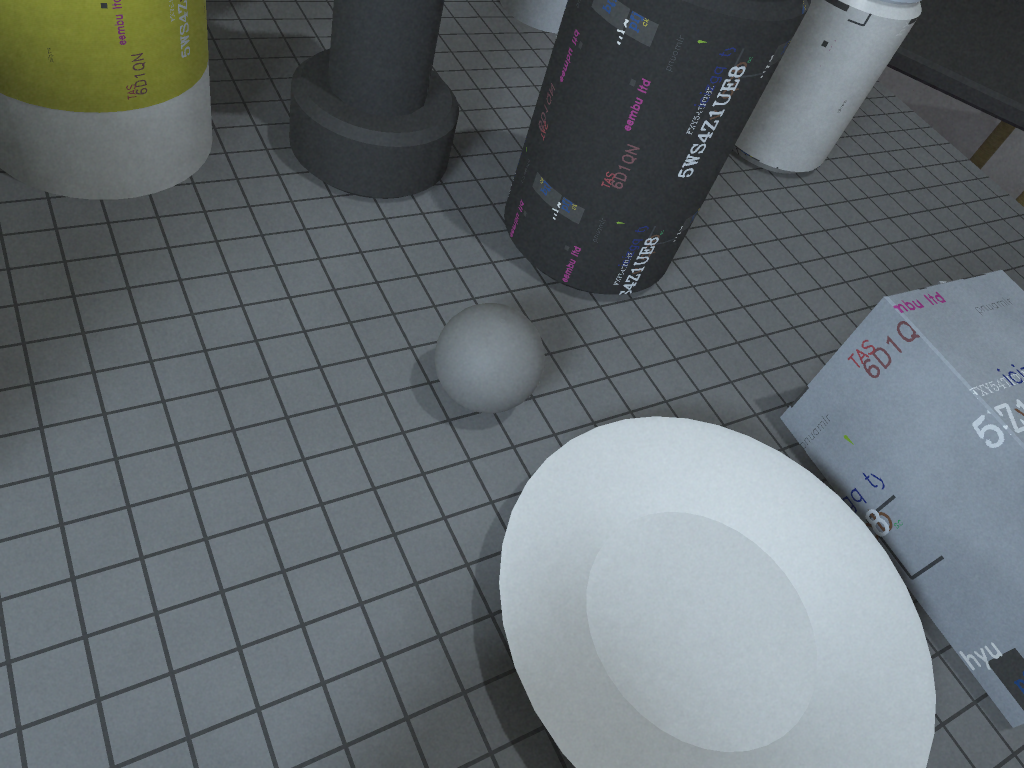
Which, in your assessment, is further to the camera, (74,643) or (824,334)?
(824,334)

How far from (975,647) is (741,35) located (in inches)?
8.72

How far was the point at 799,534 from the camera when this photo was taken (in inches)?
11.16

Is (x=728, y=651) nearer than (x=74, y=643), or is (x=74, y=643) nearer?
(x=74, y=643)

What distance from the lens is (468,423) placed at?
291 mm

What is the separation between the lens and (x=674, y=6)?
250 millimetres

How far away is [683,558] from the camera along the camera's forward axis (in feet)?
0.895

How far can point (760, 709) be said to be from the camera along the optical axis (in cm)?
24.5

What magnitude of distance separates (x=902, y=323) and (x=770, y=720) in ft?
0.456

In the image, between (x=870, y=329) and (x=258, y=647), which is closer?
(x=258, y=647)

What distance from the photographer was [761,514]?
0.287 metres

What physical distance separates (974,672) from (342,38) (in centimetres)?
33.3

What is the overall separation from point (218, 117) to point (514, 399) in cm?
20.6

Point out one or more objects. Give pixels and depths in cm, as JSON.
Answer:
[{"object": "plate", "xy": [708, 609], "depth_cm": 26.3}]

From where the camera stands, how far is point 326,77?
34.3cm

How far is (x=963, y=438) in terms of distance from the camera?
261mm

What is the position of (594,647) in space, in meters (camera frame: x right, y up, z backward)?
(0.025, -0.081, -0.244)

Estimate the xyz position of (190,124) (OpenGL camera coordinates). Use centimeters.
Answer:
(-12.9, 10.4, -31.9)
